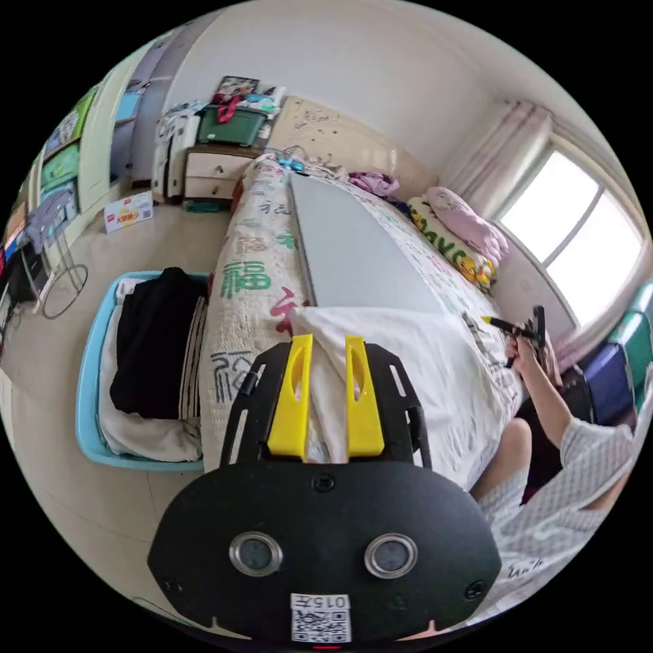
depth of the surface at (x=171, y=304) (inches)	14
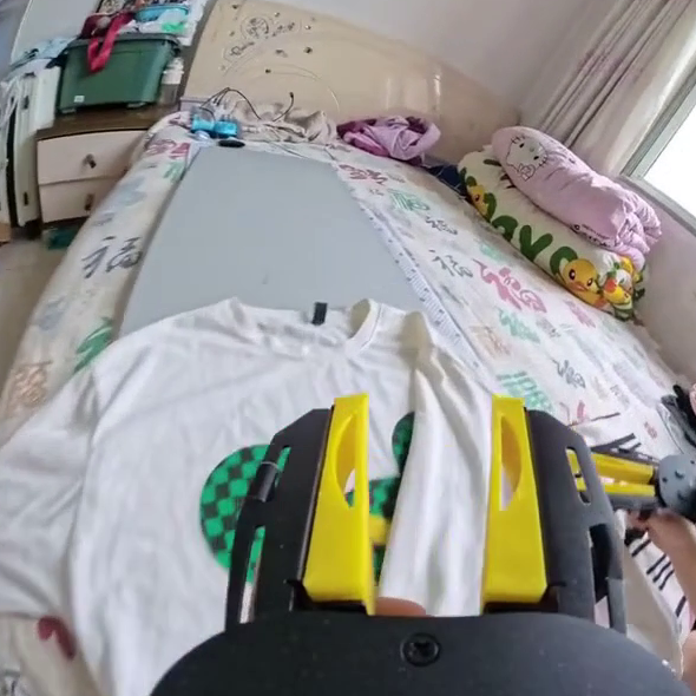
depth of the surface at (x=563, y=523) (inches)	2
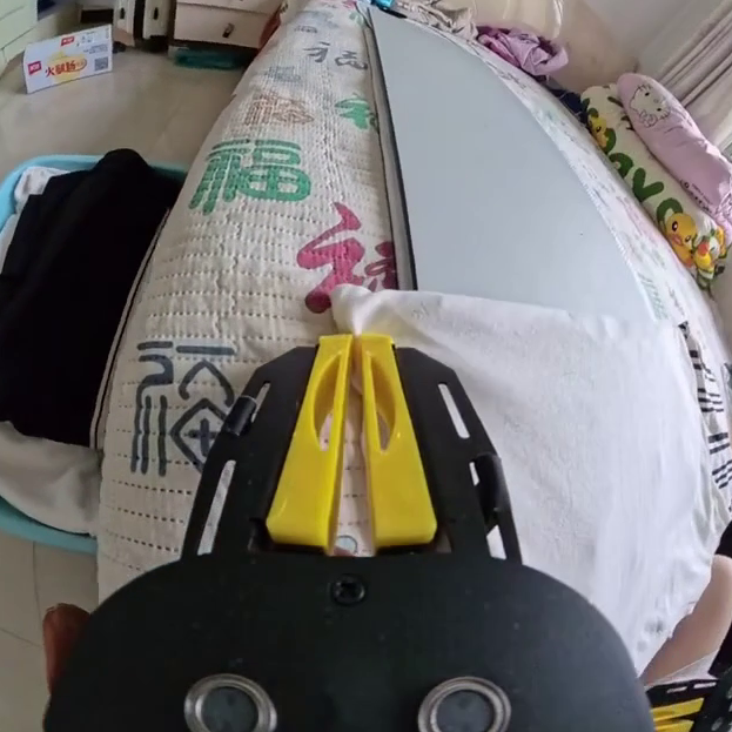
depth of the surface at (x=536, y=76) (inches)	42
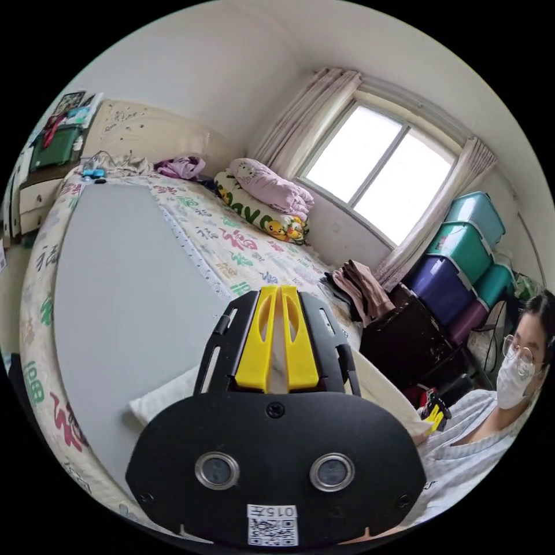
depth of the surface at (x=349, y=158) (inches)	56
